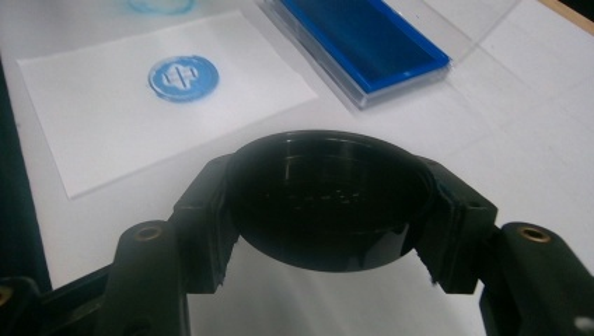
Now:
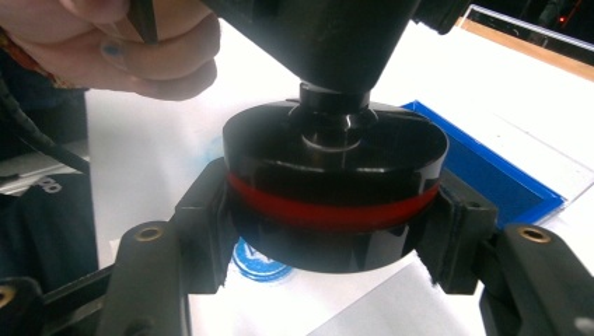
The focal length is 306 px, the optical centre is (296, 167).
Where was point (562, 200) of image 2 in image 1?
[448, 60]
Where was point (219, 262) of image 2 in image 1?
on the gripper
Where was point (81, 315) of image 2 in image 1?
on the gripper
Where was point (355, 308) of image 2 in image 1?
[258, 126]
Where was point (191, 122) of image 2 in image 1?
out of view
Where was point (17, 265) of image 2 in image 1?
out of view
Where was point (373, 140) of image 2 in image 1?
moved
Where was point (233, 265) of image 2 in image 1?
[148, 89]
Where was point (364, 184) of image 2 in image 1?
moved
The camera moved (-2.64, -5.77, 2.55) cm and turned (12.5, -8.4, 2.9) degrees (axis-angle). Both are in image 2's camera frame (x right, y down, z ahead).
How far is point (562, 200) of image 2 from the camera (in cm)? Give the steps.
Match in image 1: (448, 60)
Lens distortion: small
Corrected for the turn = (448, 60) rotated by (-12.5, 8.4, -2.9) degrees = (494, 116)
Parallax in y = 116 - 200 = -84 px
Pixels from centre = 116 - 167 = -51 px
Depth = (focal length * move down - pixels from centre * move ahead) / parallax = (306 * (-5.77) - (-51) * 2.55) / (-84) = (-1765.62 - (-130.05)) / (-84) = -1635.57 / (-84) = 19.5 cm
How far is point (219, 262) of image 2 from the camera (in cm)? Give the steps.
Match in image 1: it moves with the camera, so can't triangulate
Estimated depth ≈ 7.5 cm
